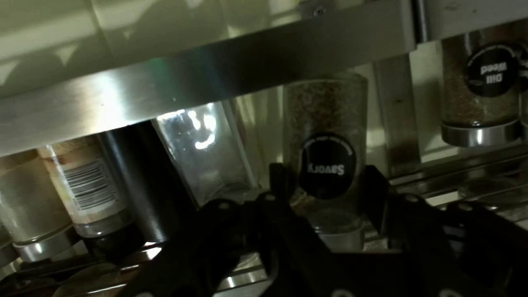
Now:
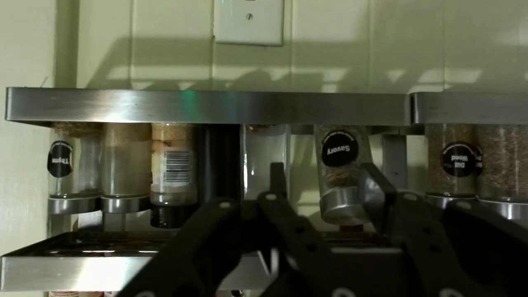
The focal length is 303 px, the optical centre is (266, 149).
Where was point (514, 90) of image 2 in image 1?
out of view
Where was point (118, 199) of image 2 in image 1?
[37, 244]
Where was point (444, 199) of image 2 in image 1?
[471, 131]
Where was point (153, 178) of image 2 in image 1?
[66, 207]
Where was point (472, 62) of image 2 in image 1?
out of view
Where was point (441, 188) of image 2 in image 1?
[466, 116]
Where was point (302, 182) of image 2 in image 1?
[275, 144]
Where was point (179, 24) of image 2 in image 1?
out of view
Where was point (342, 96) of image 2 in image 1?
[290, 29]
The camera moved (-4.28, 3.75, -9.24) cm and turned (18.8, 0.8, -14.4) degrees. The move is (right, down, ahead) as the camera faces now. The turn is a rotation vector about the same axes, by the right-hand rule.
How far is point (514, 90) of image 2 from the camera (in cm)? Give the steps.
Same point in image 1: out of view, so can't triangulate
Estimated depth ~ 32.8 cm
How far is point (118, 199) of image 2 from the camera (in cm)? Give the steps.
Same point in image 1: (37, 244)
Lens distortion: small
Without the rotation = (37, 244) rotated by (-18.8, -0.8, 14.4) degrees = (-35, 295)
Parallax in x = -35 - 118 = -153 px
Pixels from centre = -35 - 266 = -301 px
Depth = (focal length * move right - pixels from centre * move ahead) / parallax = (303 * (-4.28) - (-301) * (-9.24)) / (-153) = (-1296.84 - 2781.24) / (-153) = -4078.08 / (-153) = 26.7 cm
